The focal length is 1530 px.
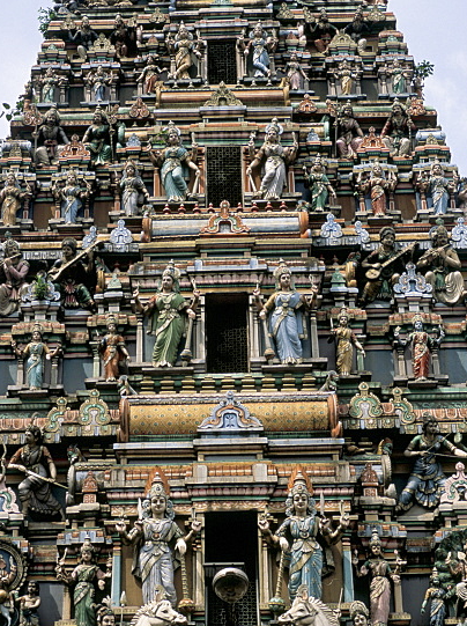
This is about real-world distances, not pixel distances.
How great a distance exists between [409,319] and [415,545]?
582 cm

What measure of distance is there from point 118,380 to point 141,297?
6.80 ft

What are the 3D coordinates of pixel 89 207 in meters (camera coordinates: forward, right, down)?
(39.13, -3.66, -2.67)

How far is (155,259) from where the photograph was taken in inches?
1431

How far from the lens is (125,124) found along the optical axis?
4116cm

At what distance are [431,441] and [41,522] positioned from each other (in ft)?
28.2

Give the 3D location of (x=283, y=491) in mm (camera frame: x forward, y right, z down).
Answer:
(31101, 1024, 3622)

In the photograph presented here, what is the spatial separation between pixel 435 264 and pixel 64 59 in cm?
1288

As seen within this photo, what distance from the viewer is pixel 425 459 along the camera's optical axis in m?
33.1

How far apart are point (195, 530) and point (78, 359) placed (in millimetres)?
6791

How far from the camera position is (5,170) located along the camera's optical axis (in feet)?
130

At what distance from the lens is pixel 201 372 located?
1335 inches

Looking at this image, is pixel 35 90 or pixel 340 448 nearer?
pixel 340 448

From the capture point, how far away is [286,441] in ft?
105

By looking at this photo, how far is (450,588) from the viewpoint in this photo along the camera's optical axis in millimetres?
30811

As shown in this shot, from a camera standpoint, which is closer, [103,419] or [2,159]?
[103,419]

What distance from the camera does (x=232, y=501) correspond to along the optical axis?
101 feet

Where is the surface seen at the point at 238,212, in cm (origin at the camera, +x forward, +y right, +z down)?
(3747, 13, -245)

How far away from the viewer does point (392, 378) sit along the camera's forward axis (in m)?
35.1

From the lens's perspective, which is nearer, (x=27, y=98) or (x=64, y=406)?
(x=64, y=406)

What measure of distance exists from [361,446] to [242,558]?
145 inches
